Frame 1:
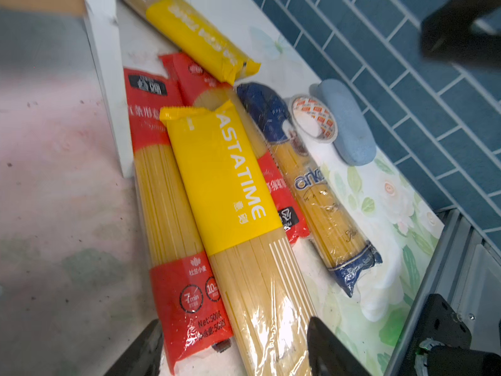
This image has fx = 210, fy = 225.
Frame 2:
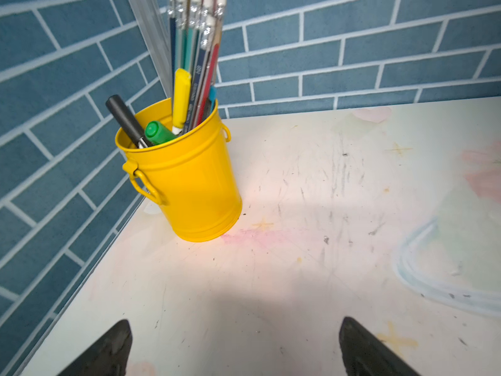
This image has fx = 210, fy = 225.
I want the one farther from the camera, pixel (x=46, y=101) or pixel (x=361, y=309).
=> pixel (x=46, y=101)
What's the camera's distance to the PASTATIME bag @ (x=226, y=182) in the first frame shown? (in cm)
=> around 20.6 centimetres
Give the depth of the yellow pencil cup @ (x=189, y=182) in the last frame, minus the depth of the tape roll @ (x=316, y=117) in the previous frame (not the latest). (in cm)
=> -19.1 centimetres
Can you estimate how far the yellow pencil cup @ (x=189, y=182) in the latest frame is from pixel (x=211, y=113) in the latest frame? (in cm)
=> around 6.0 centimetres
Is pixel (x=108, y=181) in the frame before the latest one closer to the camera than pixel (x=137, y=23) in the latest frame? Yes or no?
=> yes
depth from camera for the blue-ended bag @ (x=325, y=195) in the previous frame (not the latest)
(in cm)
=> around 27.3 centimetres
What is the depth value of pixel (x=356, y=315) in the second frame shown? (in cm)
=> around 16.1 centimetres
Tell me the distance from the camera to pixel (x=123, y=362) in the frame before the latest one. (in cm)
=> around 6.2 centimetres
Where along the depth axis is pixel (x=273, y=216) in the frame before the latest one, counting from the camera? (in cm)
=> around 21.4 centimetres
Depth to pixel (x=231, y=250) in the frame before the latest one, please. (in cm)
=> around 19.0 centimetres
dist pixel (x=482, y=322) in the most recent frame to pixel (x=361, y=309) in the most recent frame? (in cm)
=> around 7.4 centimetres
